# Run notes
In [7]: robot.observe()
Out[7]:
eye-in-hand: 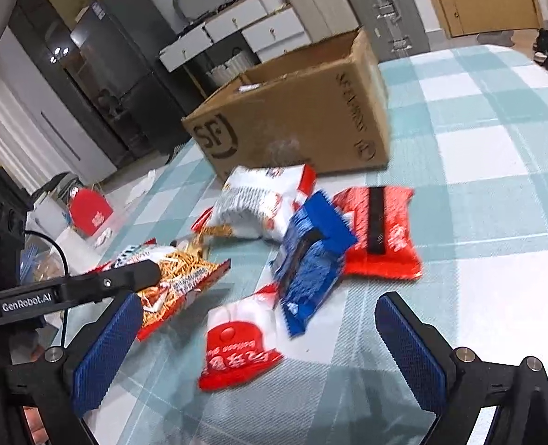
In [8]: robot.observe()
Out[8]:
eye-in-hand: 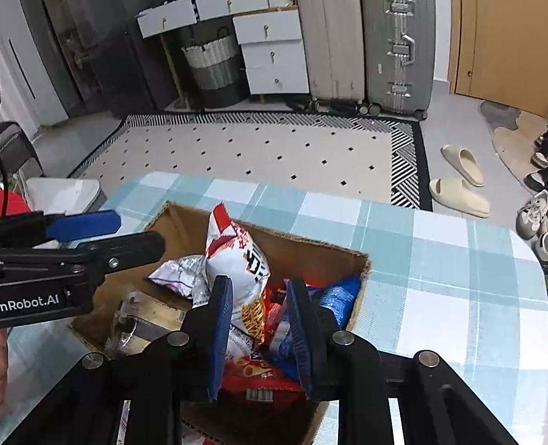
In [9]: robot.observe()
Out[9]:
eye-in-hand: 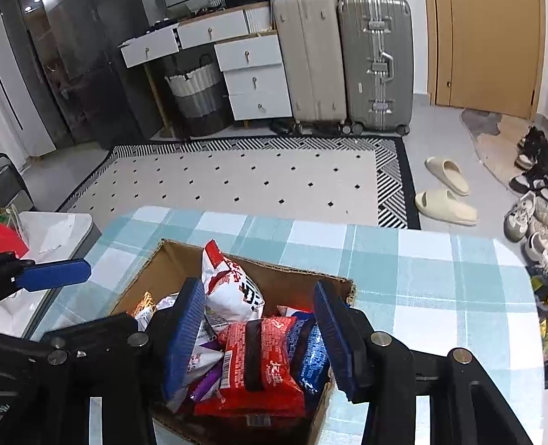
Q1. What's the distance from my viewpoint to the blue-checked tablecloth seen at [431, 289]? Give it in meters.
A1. 0.29 m

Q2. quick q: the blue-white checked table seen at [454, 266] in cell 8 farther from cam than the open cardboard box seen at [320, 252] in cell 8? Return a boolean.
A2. true

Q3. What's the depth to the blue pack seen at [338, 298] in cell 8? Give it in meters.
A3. 0.17 m

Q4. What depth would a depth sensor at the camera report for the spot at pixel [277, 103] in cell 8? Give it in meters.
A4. 1.65 m

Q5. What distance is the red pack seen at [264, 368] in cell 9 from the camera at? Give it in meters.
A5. 0.17 m

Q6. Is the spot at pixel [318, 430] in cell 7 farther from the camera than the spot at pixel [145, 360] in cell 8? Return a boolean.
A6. true

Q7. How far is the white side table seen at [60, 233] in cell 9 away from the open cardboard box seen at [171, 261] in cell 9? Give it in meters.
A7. 0.61 m

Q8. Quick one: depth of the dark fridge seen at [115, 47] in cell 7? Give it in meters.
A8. 1.62 m

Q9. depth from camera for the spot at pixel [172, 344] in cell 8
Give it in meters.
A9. 0.07 m

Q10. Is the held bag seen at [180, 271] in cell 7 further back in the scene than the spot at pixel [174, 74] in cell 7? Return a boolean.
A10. false

